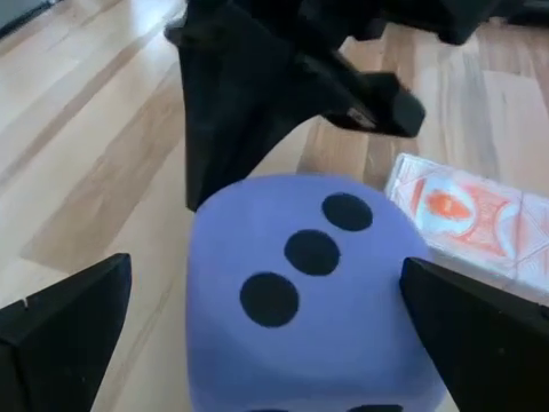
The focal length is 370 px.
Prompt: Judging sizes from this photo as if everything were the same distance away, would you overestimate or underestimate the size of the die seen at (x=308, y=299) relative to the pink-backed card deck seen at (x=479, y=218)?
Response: Overestimate.

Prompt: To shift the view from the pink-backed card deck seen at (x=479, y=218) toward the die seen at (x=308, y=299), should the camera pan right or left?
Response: Left.

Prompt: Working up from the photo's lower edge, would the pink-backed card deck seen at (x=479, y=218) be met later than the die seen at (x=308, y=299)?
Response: Yes.

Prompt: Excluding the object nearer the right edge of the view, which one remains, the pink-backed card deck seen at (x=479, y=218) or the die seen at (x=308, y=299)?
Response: The die.

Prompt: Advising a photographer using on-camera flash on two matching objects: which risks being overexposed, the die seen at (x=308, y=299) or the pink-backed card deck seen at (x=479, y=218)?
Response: The die.

